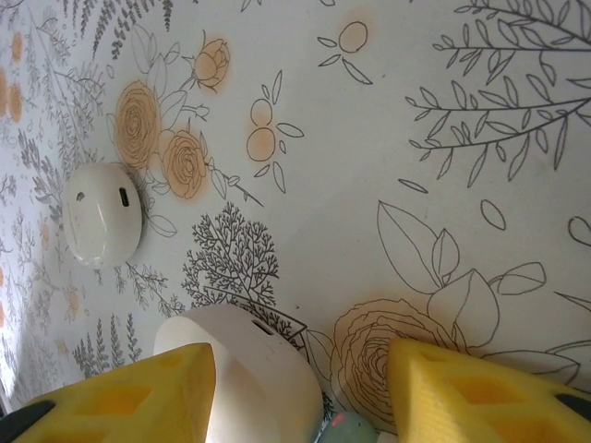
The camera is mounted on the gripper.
Q: How far is the white case at (254, 369) from the fingertips, broken down into sideways, up-down and forward-back? Use cm. Count right and down and forward as positive.
A: [-1.3, +0.4, +0.0]
